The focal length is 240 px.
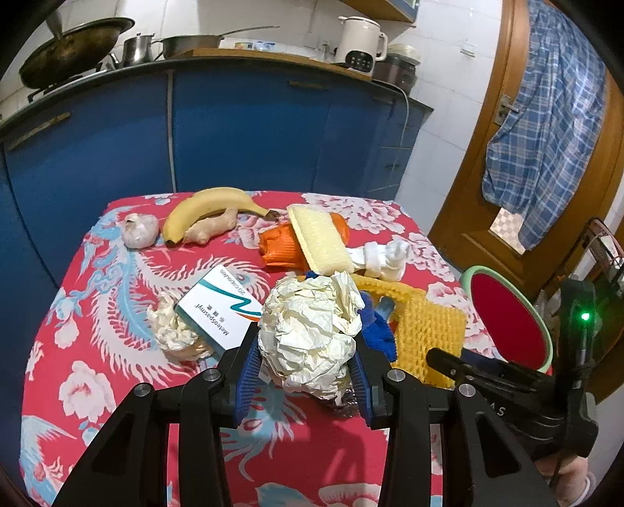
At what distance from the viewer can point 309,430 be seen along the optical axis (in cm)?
15.4

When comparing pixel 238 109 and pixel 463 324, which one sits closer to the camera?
pixel 463 324

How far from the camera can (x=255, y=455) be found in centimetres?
13.3

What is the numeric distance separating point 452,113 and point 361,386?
1.400 meters

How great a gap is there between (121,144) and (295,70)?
1.457 feet

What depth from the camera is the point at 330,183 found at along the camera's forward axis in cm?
87.6

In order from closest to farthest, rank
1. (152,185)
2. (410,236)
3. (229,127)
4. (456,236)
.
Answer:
(410,236), (152,185), (229,127), (456,236)

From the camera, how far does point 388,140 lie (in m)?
0.939

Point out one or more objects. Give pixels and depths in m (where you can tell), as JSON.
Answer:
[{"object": "white medicine box", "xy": [218, 308], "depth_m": 0.163}, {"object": "red flowered tablecloth", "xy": [98, 351]}, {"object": "banana", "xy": [211, 207], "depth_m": 0.312}, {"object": "pale sponge", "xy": [320, 238], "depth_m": 0.251}]

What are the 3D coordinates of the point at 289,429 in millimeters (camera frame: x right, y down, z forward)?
(-13, 123, 153)

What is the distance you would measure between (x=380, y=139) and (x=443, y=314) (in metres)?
0.934

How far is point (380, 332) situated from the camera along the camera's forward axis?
0.583 feet

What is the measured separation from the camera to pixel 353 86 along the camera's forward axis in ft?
1.988

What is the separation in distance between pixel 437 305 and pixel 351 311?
0.484 feet

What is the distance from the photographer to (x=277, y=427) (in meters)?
0.152

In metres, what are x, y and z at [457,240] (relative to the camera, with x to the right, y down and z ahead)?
(0.874, -0.153, 1.198)

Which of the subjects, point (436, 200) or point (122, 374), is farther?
point (436, 200)

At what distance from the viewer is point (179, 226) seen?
26.5cm
